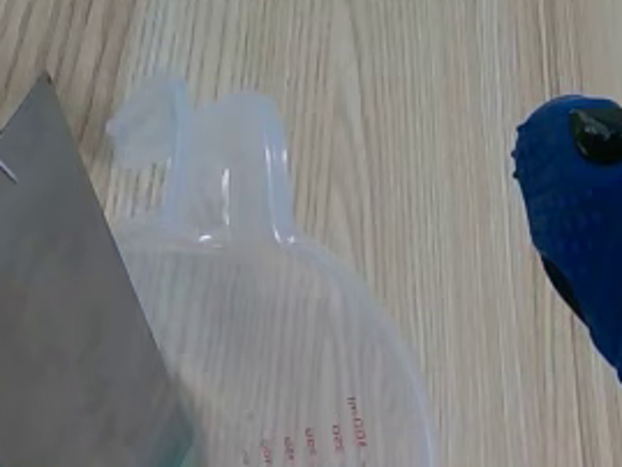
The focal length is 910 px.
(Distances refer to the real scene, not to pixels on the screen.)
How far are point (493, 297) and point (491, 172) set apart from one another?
48 mm

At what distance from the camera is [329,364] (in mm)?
209

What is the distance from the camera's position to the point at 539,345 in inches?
13.09

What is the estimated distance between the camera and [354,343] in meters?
0.203

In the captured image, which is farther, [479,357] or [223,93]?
[479,357]

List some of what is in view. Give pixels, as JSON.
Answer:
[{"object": "grey metal strip", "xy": [40, 347]}]

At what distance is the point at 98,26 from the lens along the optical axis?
0.282 m

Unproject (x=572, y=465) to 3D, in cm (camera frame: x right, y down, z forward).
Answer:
(8.7, 7.7, 32.5)

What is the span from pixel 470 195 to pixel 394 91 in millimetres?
47

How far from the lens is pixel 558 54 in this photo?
0.382 m

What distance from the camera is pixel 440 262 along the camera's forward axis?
12.66 inches

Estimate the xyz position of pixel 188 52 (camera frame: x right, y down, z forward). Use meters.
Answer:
(-0.041, -0.060, 0.296)

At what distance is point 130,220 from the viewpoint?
27.0 cm

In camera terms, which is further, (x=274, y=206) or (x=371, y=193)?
(x=371, y=193)

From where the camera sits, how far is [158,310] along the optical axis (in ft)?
0.876

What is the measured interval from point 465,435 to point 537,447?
0.029 m

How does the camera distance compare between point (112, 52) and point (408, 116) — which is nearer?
point (112, 52)

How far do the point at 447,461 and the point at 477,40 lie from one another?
0.162 m
